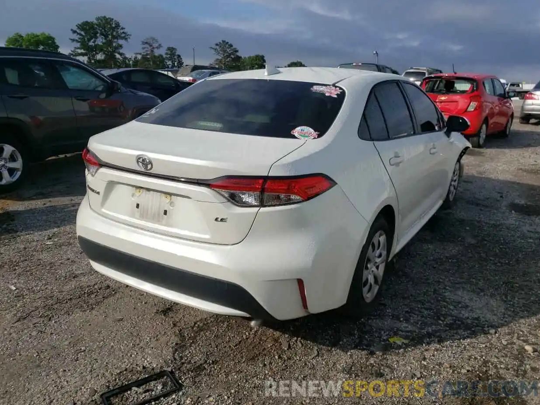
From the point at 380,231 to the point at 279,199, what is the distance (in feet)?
3.55

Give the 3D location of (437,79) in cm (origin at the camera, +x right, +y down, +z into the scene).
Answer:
(370, -271, 1036)

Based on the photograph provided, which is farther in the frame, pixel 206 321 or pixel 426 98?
pixel 426 98

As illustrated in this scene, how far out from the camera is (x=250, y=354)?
289 centimetres

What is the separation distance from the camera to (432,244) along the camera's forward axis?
15.4ft

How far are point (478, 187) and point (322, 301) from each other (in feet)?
17.1

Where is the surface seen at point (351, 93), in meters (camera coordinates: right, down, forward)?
(0.56, -0.74, 3.21)

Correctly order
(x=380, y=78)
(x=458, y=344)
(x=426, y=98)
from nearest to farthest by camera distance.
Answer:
(x=458, y=344)
(x=380, y=78)
(x=426, y=98)

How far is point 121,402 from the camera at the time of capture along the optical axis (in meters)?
2.48

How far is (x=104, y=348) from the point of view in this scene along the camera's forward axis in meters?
2.93

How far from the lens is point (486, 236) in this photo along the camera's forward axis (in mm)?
4894

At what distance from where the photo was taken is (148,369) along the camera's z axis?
274cm

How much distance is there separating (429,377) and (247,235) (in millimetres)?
1347

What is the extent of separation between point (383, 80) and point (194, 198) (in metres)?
2.04

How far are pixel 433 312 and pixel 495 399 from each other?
2.96 ft

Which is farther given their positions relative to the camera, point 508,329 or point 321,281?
point 508,329

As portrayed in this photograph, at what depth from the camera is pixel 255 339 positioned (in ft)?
9.98

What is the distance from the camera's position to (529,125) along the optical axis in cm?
1503

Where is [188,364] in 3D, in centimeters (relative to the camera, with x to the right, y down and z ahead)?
(-48, 96, 279)

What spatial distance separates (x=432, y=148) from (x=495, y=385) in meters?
2.24

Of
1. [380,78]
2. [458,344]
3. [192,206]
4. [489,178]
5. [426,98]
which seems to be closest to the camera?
[192,206]

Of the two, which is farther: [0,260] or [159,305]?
[0,260]

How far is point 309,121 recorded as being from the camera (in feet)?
9.60
